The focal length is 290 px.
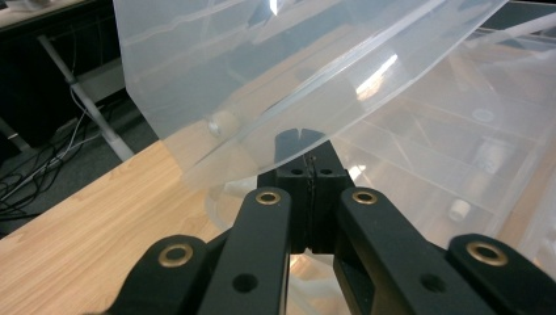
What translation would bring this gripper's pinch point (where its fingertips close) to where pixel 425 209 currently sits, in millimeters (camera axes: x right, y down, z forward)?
(147, 58, 184)

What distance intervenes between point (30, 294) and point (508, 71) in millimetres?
683

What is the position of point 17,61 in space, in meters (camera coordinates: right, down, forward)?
(-1.363, -0.506, 1.480)

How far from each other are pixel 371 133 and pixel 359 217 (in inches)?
13.16

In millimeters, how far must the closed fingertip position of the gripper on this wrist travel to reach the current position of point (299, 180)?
24

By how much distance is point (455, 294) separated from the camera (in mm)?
47

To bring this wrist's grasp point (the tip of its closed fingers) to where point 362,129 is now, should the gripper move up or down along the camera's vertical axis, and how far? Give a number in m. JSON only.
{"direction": "up", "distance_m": 0.034}

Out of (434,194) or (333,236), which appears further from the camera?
(434,194)

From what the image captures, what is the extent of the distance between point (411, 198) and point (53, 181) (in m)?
1.707

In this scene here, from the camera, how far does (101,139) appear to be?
1.633 m

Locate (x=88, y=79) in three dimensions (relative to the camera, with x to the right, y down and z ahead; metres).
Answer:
(-0.922, -0.381, 1.373)

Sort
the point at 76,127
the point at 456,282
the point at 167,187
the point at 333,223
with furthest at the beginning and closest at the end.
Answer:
1. the point at 76,127
2. the point at 167,187
3. the point at 333,223
4. the point at 456,282

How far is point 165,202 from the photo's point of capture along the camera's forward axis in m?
0.350

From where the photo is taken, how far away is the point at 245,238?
0.204ft

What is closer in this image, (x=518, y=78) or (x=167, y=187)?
(x=167, y=187)

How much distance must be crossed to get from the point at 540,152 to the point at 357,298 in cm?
37.7

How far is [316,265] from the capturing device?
26.6 cm

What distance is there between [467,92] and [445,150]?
13.4cm

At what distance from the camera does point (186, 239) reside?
0.208 feet

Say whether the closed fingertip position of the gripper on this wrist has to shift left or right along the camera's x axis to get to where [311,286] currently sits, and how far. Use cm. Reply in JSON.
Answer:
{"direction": "right", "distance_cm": 2.5}

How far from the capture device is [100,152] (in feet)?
5.066

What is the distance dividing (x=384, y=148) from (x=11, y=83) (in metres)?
1.948

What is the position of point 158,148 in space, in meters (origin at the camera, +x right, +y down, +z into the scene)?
(-0.182, -0.013, 0.429)

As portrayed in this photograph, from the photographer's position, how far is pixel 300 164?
9.6 centimetres

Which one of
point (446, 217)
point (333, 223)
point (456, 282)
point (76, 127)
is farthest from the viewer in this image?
point (76, 127)

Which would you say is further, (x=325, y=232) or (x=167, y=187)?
(x=167, y=187)

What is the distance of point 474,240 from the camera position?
2.40 inches
